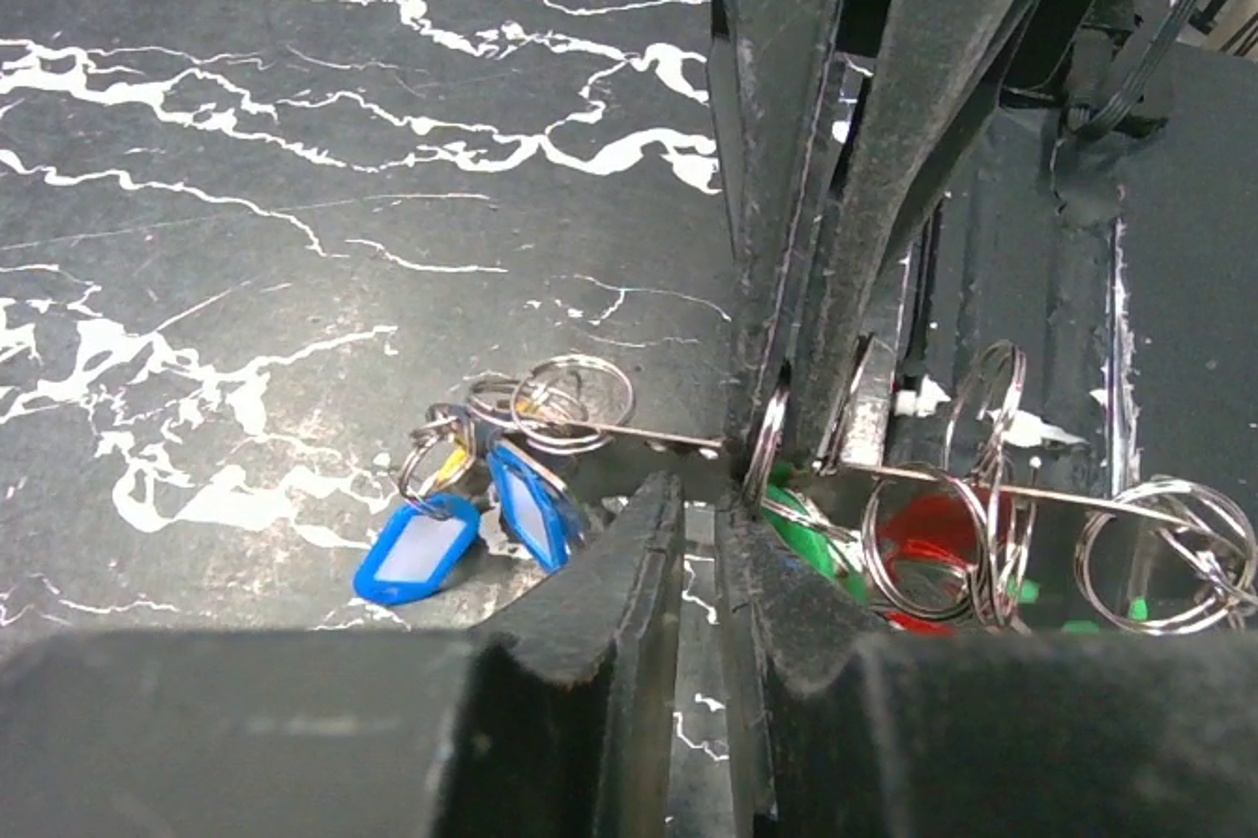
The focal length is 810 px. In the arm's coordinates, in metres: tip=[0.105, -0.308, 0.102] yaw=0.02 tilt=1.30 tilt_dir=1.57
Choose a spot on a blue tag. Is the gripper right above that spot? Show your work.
Blue tag: at (422, 542)
Going straight down, the gripper lands at: (695, 492)
Gap right in the image ≈ -0.070 m
Gap up in the image ≈ 0.008 m (measured parallel to the ground, though from here the point appears below the landing spot)
Image right, in the arm's axes = (cos(yaw), sin(yaw)) = (cos(0.02), sin(0.02)) = (1.000, 0.020)
Image up, in the arm's axes = (-sin(yaw), cos(yaw)) = (-0.020, 1.000)
Move = gap right × image right + gap up × image up = -0.070 × (1.000, 0.020) + 0.008 × (-0.020, 1.000) = (-0.070, 0.007) m
New position = tip + move = (0.105, -0.308) + (-0.070, 0.007) = (0.035, -0.301) m
Length of the move = √((-0.070)² + 0.007²) = 0.070 m
Lined up (within 0.02 m)? 0.070 ≥ 0.02, so no
